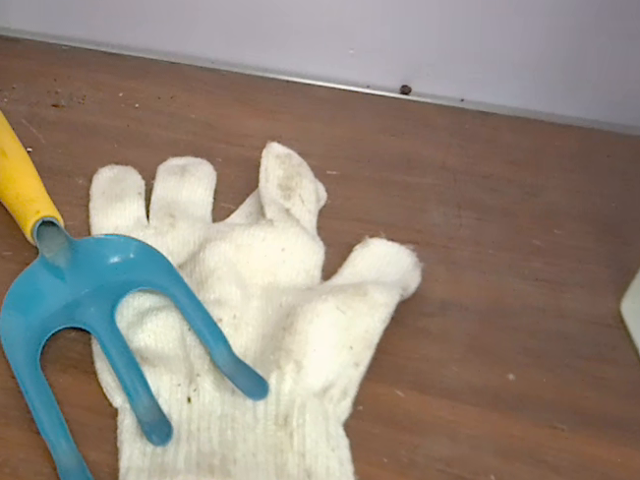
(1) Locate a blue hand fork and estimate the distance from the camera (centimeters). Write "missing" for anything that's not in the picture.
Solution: (89, 304), 24.4 cm
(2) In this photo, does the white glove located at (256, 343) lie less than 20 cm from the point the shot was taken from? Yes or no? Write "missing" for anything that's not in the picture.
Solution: no
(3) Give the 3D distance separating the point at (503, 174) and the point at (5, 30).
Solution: 36.9 cm
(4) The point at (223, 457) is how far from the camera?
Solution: 21.4 cm
